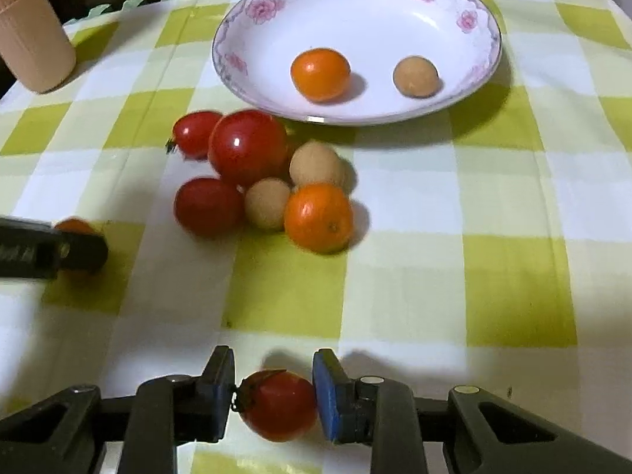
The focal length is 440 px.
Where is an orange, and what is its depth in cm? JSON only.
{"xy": [317, 218], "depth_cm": 18.8}
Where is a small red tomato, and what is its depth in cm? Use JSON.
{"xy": [274, 401], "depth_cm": 12.6}
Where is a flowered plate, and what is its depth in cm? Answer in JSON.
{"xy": [379, 14], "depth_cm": 27.4}
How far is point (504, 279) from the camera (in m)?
0.180
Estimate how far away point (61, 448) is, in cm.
6.3
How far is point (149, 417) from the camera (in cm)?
7.9
